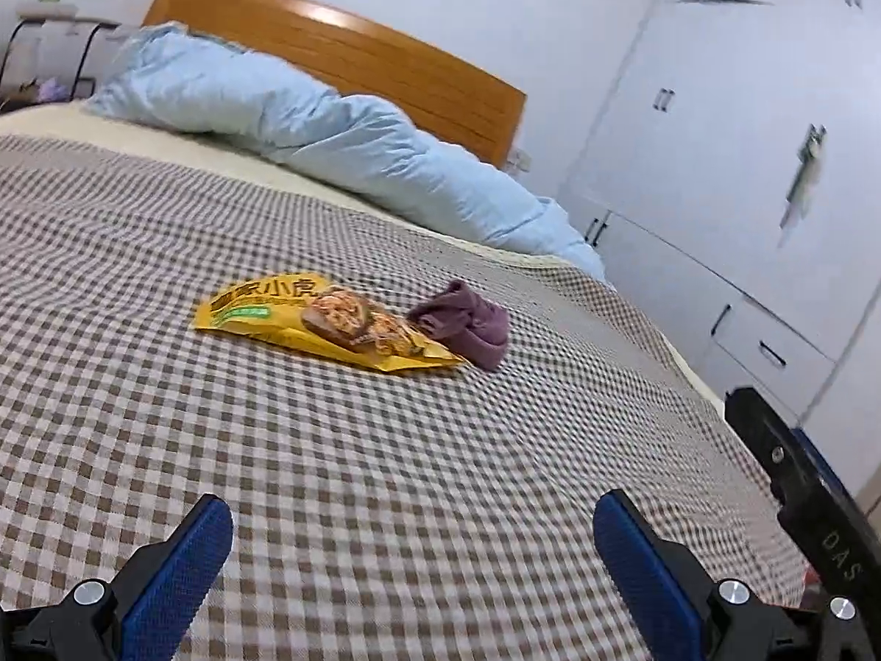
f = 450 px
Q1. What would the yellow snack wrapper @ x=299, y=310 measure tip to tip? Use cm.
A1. 18.1 centimetres

